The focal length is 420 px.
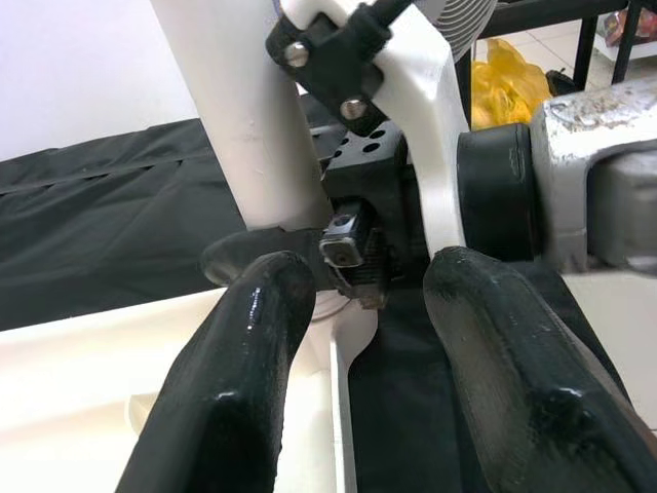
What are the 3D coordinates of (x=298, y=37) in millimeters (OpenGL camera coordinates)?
(-8, 51, -100)

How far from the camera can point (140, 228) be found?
1.092ft

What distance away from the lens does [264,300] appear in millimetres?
74

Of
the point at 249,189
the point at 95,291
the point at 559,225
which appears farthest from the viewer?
the point at 95,291

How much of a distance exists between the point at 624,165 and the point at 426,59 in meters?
0.055

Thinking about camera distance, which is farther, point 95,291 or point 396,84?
point 95,291

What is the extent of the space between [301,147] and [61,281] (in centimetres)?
25.1

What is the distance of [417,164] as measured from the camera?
11.3 centimetres

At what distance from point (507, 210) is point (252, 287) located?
0.257 feet

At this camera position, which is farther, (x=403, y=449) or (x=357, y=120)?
(x=403, y=449)

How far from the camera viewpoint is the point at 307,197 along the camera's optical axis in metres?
0.149

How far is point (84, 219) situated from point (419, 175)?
35.4 cm

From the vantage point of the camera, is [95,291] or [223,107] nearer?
[223,107]

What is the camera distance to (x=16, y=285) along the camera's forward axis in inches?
12.12

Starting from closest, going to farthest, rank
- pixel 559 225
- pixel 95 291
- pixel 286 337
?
pixel 286 337
pixel 559 225
pixel 95 291

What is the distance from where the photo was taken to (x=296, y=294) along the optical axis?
10.4 centimetres

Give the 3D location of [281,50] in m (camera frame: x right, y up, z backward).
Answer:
(-0.013, 0.049, -0.104)

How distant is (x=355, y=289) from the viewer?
12.9cm

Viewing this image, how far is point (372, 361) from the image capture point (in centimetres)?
19.7

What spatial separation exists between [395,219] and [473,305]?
57mm

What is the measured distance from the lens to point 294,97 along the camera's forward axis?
0.135 m

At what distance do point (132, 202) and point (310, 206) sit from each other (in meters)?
0.285

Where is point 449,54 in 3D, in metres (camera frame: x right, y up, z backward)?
(0.034, 0.055, -0.118)
